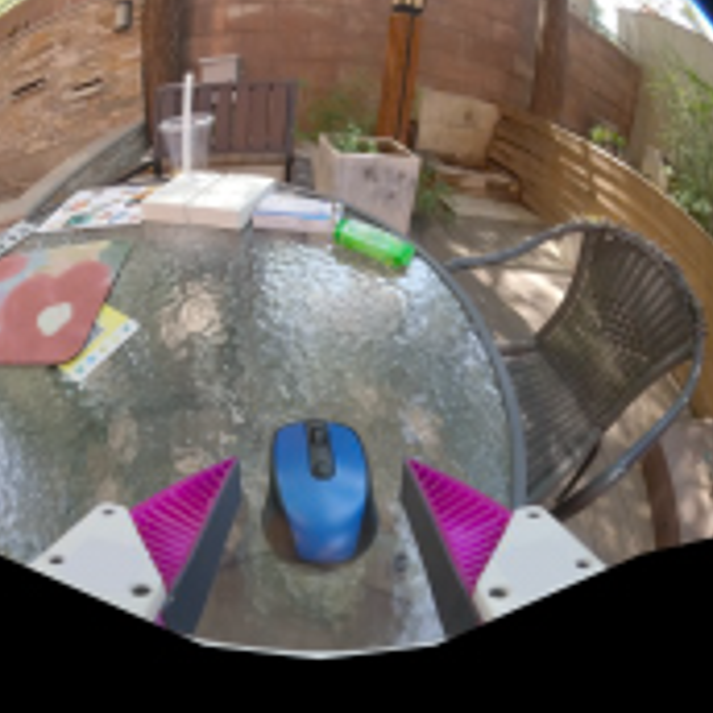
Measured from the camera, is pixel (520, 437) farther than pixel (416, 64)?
no
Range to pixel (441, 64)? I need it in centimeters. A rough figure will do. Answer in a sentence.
That's 247 centimetres.
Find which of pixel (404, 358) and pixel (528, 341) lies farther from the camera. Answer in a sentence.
Pixel (528, 341) is the more distant one.
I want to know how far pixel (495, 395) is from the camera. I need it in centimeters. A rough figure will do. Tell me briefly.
Depth: 29 centimetres.
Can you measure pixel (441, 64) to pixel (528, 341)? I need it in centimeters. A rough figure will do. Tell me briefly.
~311 centimetres
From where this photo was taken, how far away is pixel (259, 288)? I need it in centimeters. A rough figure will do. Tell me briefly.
Depth: 33 centimetres.
